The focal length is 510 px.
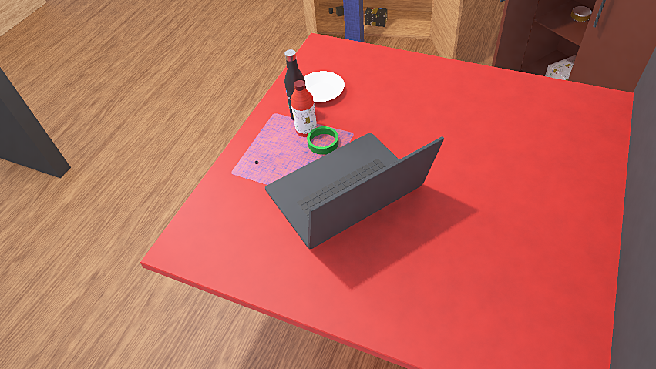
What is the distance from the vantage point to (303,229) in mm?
1280

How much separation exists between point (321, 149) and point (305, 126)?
0.295 ft

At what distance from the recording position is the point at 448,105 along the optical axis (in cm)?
154.8

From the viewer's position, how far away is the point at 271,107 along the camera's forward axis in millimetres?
1607

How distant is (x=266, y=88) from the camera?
2.704 m

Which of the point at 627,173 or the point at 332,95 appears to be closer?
the point at 627,173

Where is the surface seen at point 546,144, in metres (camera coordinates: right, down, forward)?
(0.614, -0.113, 1.416)

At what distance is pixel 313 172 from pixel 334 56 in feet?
1.780

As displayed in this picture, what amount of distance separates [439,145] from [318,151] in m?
0.396

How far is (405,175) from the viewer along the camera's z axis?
3.975ft

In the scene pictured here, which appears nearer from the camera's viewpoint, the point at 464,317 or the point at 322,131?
the point at 464,317

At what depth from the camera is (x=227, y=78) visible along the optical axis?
2.785 m

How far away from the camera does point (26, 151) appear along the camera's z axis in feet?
7.597

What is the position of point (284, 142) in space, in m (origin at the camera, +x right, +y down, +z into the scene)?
(-0.128, -0.123, 1.500)

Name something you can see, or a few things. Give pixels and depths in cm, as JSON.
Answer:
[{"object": "bottle", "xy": [303, 109], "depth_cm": 142.6}, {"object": "plate", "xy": [324, 85], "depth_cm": 164.8}, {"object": "laptop", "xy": [343, 175], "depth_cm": 138.6}]

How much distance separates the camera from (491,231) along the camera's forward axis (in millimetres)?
1248

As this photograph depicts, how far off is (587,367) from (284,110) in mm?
1062
